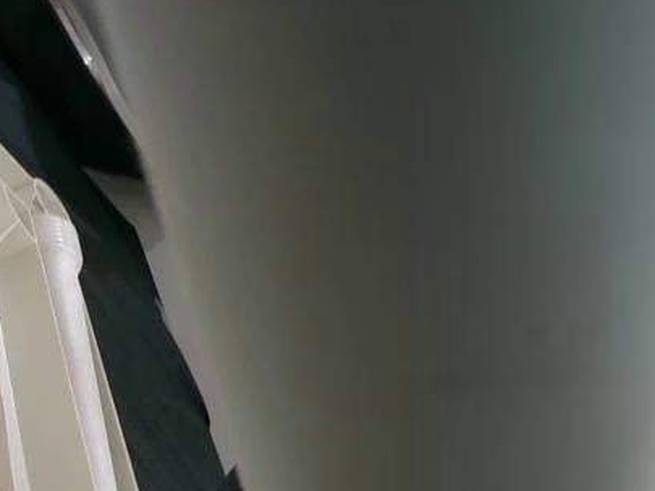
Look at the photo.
- Quick one: pixel (x=487, y=409) nearer the lens than pixel (x=50, y=10)? Answer yes or no.
- Yes
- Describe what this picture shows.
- A plain, blurry grey surface fills most of the view, while a dark strip and a pale, ribbed-looking piece run down the left side.
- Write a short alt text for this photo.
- A close-up of a smooth grey surface, with dark and pale parts along the left side.
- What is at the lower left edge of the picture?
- It is a pale, whitish structure with a rounded, tube-like edge, probably part of the gripper.
